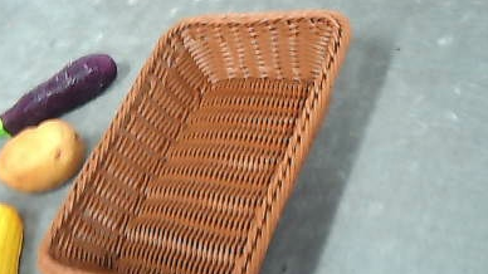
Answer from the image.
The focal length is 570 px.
The purple eggplant should sit in the middle of the final image. Adding canvas is not allowed, only trimming: which side, left or right?
A: left
B: right
B
If the image is covered over from the top downward, is the purple eggplant hidden before the tan potato?
A: yes
B: no
A
If you index the photo as a matrix with rows counted from the top, does the tan potato sit in an earlier row than the purple eggplant?
A: yes
B: no
B
If a pan meant to centre the purple eggplant went the right way but far too far, which edge of the view would the purple eggplant drift toward, right or left?
A: right
B: left
A
